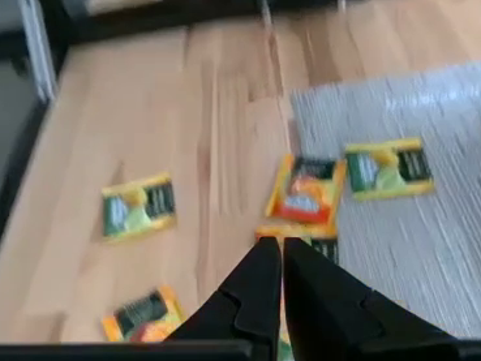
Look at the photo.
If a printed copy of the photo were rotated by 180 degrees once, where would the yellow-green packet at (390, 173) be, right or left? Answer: Left
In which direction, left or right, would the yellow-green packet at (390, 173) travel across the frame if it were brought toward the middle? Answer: Left
